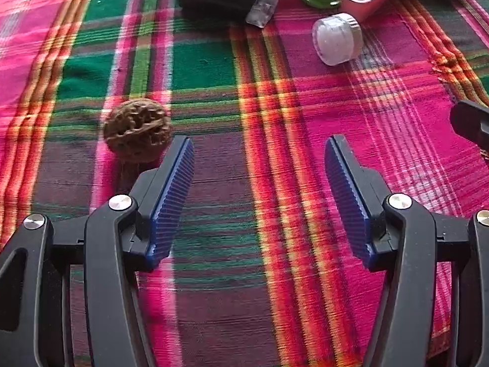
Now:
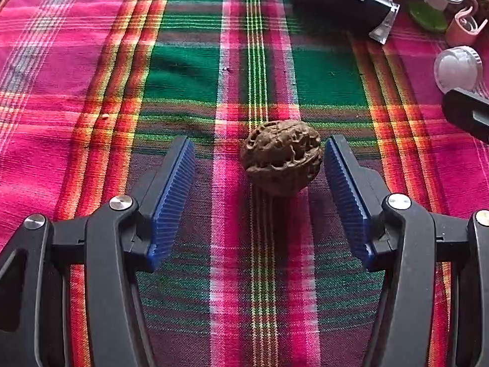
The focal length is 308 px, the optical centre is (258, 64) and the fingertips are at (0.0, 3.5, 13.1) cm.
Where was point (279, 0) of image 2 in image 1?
[171, 5]
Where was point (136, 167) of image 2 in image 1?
[46, 151]
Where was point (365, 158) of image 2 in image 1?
[226, 131]
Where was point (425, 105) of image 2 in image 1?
[300, 78]
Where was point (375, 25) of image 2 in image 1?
[247, 11]
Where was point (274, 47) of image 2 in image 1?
[158, 45]
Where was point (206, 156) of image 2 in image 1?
[93, 138]
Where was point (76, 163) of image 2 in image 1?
[8, 154]
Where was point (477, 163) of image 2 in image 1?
[363, 129]
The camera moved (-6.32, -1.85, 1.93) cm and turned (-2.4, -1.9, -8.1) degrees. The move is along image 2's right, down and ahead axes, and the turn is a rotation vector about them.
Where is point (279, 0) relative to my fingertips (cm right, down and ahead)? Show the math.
Same point in image 1: (171, 5)
Lens distortion: small
Corrected for the turn = (171, 5) rotated by (2.4, 1.9, 8.1) degrees = (191, -19)
Parallax in x = 191 - 279 = -88 px
Pixels from centre = 191 - 258 = -67 px
Depth = (focal length * move right - pixels from centre * move ahead) / parallax = (308 * (-6.32) - (-67) * 1.93) / (-88) = (-1946.56 - (-129.31)) / (-88) = -1817.25 / (-88) = 20.7 cm
Right of the camera = (x - centre x) * depth / focal length = (279 - 258) * 20.7 / 308 = 1.4 cm
Down from the camera = (y - centre y) * depth / focal length = (0 - 64) * 20.7 / 308 = -4.3 cm
Offset = (right, down, depth) - fingertips = (1.4, -4.3, 20.7) - (0.0, 3.5, 13.1) = (1.4, -7.8, 7.6) cm
If I closed now, would that point be between the fingertips? no
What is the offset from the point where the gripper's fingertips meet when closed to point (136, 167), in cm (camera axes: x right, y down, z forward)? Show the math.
Same point in image 1: (46, 151)
Lens distortion: too large to triangulate
Depth by eye ~ 11.8 cm
Right of the camera ~ -5.1 cm
Down from the camera ~ 4.4 cm
Offset = (right, down, depth) - fingertips = (-5.1, 4.4, 11.8) - (0.0, 3.5, 13.1) = (-5.1, 0.9, -1.3) cm
If I closed now, would that point be between the fingertips? no
